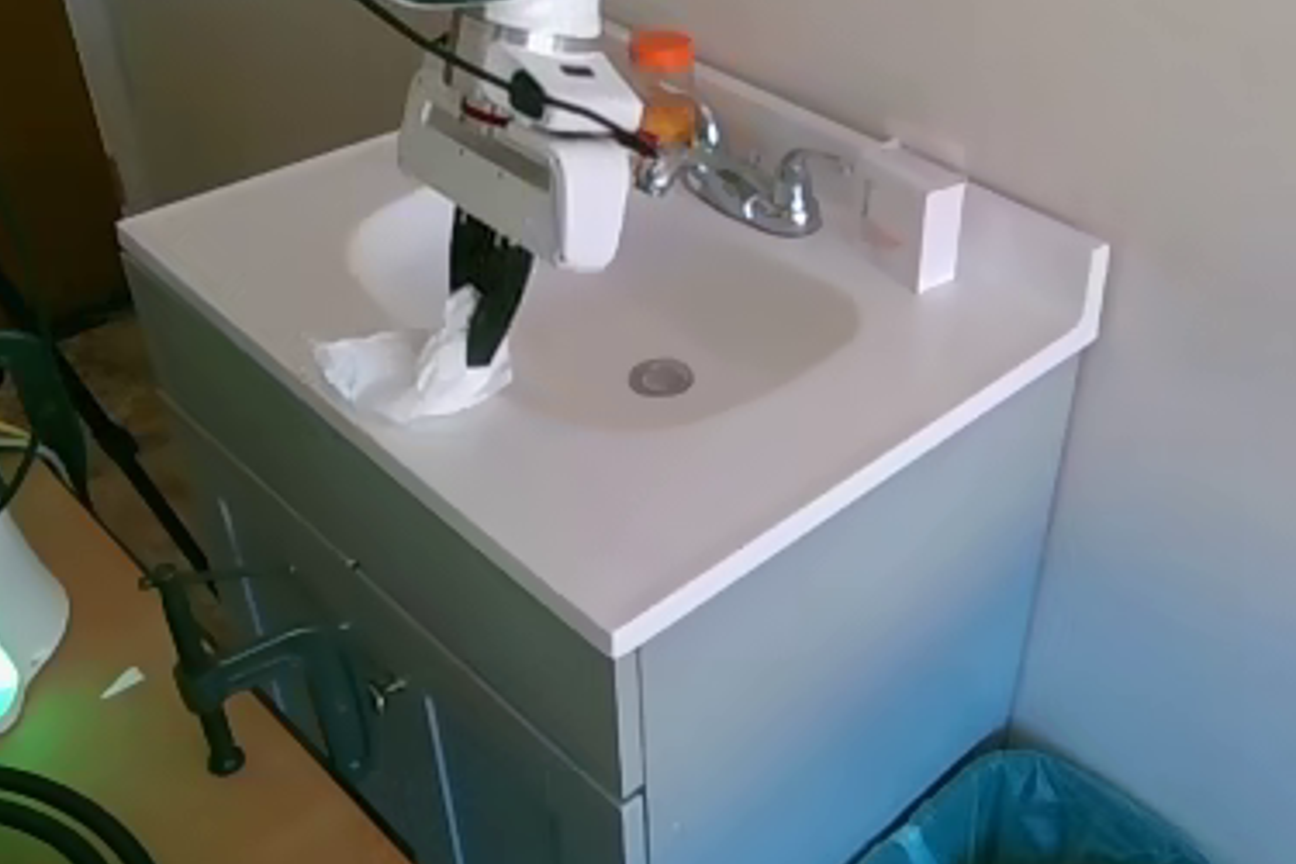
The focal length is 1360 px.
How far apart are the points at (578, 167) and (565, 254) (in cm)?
5.1
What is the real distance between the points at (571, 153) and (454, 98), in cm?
12.9
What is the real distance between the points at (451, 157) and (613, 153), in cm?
13.2
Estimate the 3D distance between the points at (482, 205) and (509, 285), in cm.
5.2
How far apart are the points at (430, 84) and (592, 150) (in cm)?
15.7
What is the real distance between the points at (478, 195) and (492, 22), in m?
0.112
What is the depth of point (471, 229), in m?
0.862
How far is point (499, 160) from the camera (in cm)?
82.1
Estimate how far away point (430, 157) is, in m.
0.874
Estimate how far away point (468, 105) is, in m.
0.819
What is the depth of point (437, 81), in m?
0.860
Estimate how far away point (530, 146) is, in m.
0.796
